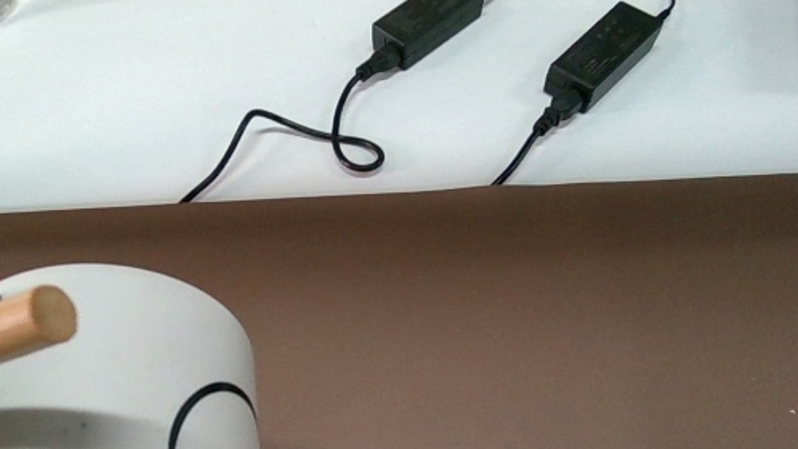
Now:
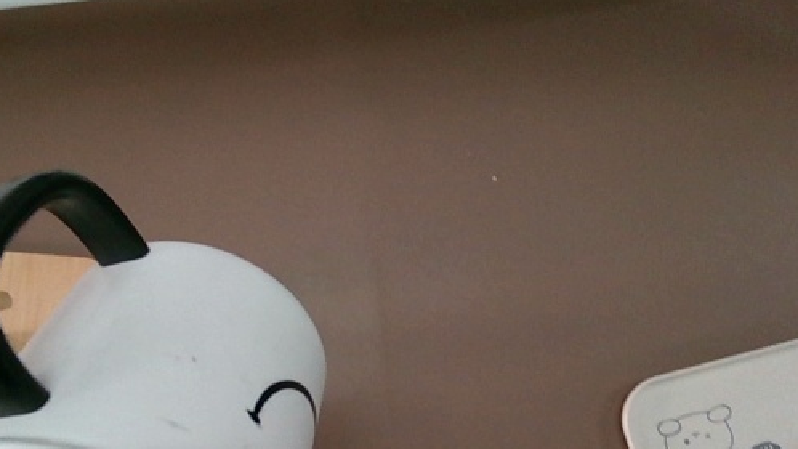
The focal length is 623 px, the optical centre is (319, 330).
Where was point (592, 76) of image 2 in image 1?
out of view
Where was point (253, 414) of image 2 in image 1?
moved
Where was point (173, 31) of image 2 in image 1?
[405, 229]
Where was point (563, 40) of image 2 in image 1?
out of view
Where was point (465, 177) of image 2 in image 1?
[753, 406]
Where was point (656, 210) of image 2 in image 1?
out of view
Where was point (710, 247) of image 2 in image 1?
out of view
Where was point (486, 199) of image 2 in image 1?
[785, 436]
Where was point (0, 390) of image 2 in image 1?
on the gripper
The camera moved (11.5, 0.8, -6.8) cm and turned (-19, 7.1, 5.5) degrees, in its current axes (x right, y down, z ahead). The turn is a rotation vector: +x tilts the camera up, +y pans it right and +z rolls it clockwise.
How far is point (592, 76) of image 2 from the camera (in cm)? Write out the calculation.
In image 1: out of view, so can't triangulate
Depth ~ 51.0 cm
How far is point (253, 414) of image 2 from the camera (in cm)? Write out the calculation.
In image 1: it moved, so can't triangulate
Depth ~ 14.4 cm
